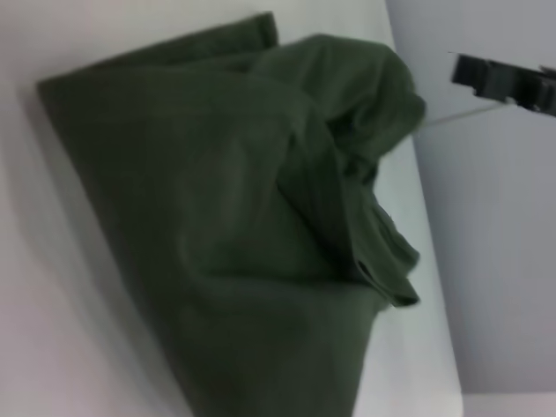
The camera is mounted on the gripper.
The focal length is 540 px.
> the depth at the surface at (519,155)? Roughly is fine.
68 centimetres.
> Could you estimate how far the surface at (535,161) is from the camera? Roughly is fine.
67 centimetres.
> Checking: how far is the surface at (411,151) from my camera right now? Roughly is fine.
72 centimetres.
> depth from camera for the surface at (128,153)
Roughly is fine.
20 centimetres.
